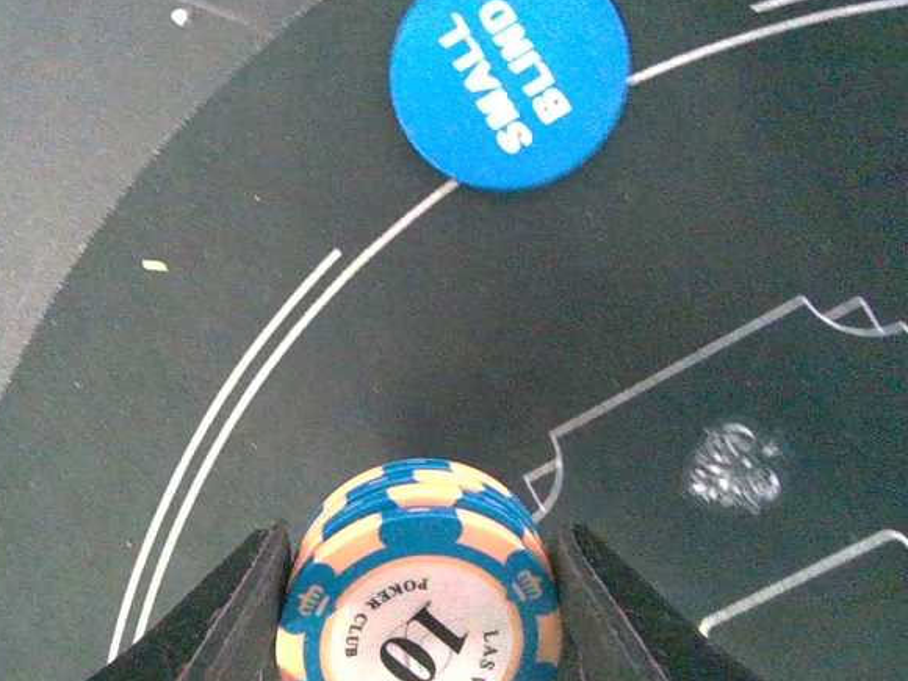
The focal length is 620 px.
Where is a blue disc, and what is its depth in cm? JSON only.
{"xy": [509, 64], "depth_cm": 12.4}
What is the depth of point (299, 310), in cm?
13.4
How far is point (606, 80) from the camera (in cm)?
12.3
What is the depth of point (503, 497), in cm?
9.0
